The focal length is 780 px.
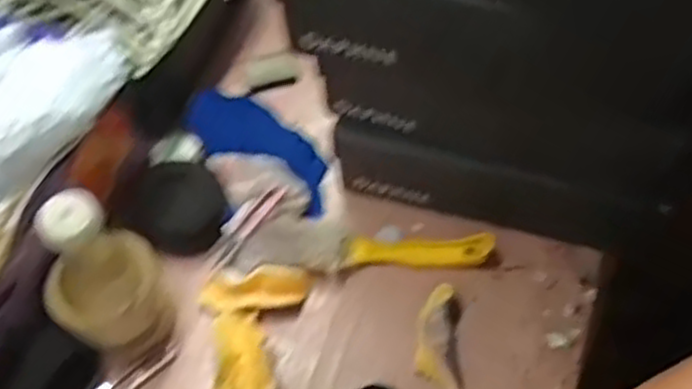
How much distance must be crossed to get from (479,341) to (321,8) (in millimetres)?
317

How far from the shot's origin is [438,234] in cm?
75.0

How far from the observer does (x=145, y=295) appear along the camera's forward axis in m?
0.648

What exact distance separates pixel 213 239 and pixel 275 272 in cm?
7.3

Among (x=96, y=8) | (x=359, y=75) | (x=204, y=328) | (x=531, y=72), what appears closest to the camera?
(x=531, y=72)

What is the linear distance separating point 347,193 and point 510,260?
169 mm

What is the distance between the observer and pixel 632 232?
68.8 cm

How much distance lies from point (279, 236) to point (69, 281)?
0.187 m

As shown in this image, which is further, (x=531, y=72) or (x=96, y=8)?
(x=96, y=8)

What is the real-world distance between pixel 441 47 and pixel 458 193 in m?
0.190

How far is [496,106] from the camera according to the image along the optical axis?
0.616 metres

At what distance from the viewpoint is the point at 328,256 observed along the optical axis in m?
0.712

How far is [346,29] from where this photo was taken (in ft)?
1.934

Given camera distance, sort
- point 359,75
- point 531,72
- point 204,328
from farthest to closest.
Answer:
point 204,328, point 359,75, point 531,72

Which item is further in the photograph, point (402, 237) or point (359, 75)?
point (402, 237)

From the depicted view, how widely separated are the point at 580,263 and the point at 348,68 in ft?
0.945

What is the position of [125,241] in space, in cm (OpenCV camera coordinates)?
(-18.2, 4.0, 64.6)

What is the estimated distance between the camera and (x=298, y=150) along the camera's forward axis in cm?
78.9

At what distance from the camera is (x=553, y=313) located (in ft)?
2.294

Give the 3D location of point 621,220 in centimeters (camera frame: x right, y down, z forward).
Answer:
(24.3, 2.3, 67.9)

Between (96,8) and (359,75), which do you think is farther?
(96,8)

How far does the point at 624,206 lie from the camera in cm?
66.2

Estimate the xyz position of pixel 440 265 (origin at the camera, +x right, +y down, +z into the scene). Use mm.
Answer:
(89, 67, 723)
